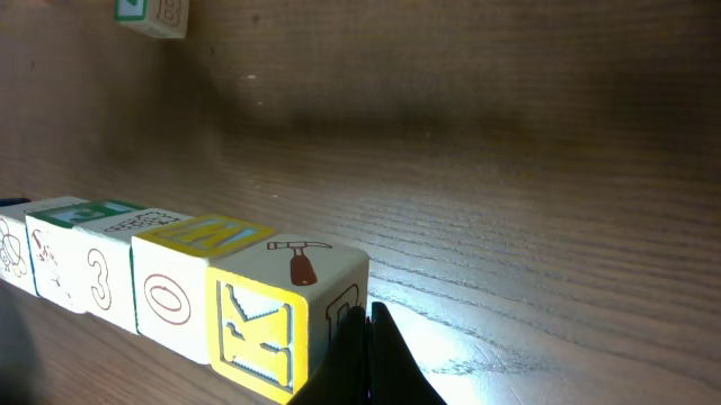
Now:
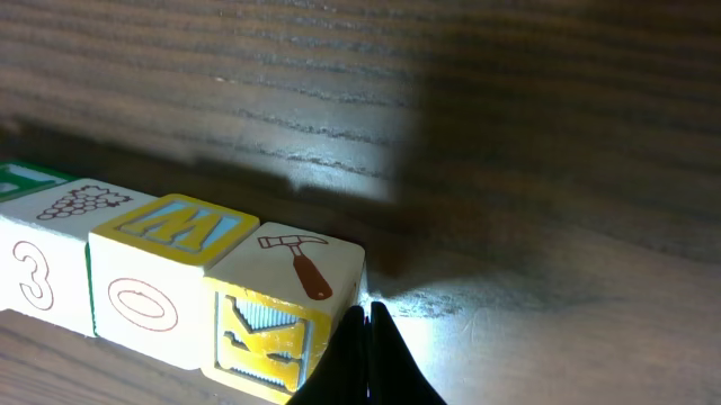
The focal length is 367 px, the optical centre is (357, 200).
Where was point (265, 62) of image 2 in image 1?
[380, 236]
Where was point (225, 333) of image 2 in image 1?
moved
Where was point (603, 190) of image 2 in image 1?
[540, 308]
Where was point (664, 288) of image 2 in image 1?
[580, 364]
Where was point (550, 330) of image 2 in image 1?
[524, 386]
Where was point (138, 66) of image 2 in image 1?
[318, 231]
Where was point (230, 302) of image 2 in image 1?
moved
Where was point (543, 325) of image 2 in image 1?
[520, 383]
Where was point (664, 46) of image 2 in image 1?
[556, 246]
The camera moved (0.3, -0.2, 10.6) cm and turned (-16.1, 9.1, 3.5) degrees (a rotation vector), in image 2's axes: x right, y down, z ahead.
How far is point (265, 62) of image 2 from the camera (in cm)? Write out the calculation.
Same point in image 1: (380, 236)
Lens distortion: small
Without the rotation = (380, 236) rotated by (16.1, -9.1, -3.5) degrees = (320, 132)
Shift in y = 132 - 62 = 70 px
Pixels from centre = 132 - 200 = -68 px
Depth = (focal length * move down - pixels from centre * move ahead) / shift = (367 * (-0.2) - (-68) * 10.6) / 70 = (-73.4 - (-720.8)) / 70 = 647.4 / 70 = 9.2 cm
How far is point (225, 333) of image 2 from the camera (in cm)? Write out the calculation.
Same point in image 1: it moved, so can't triangulate
Depth by eye: about 8.6 cm
